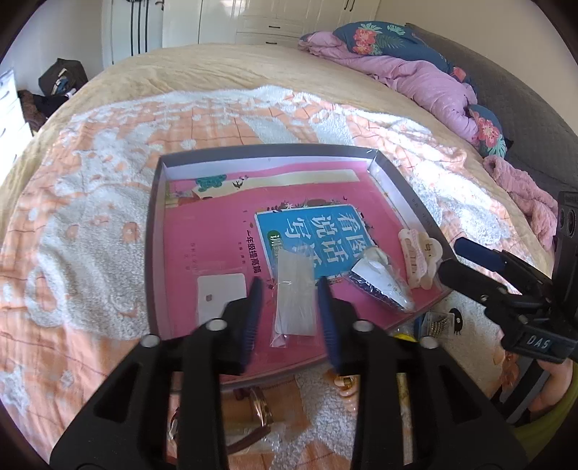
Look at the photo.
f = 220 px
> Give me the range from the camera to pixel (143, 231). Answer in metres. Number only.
0.19
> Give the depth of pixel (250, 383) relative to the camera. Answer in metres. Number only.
0.11
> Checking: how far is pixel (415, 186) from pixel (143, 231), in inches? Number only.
16
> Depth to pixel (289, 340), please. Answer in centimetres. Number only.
16
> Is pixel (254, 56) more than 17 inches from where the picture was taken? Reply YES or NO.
YES.
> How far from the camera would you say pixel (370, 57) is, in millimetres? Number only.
924
